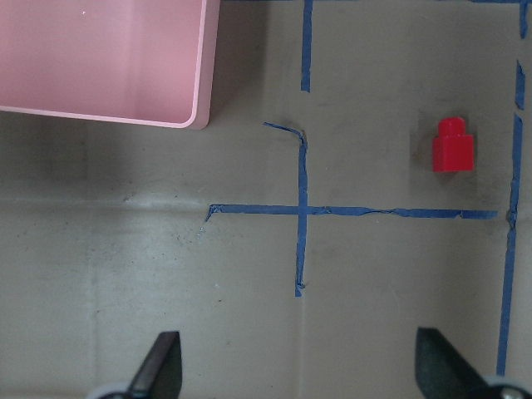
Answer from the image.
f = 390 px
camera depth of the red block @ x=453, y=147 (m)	0.404
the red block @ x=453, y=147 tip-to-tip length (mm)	59
